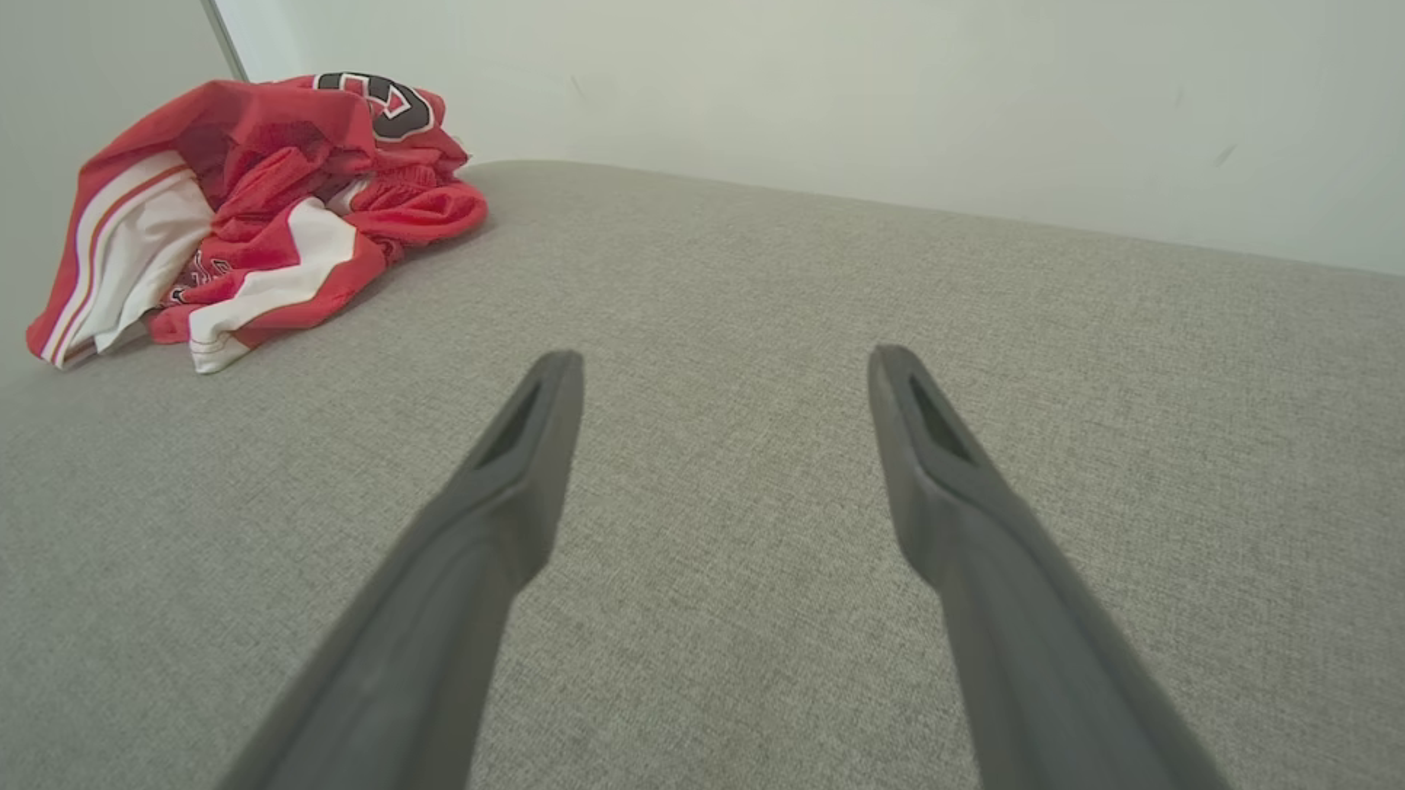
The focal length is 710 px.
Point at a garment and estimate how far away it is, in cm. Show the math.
Position in the image: (262, 195)
Opposite edges: (48, 302), (441, 120)
Size in pixels = sqrt((441 - 48)^2 + (302 - 120)^2) = 433 px
Physical size ≈ 25.1 cm
Distance = focal length * physical size / size in pixels = 710 * 25.1 / 433 = 41.2 cm
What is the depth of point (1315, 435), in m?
0.222
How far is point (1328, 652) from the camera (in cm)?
16.4
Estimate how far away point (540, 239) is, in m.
0.431
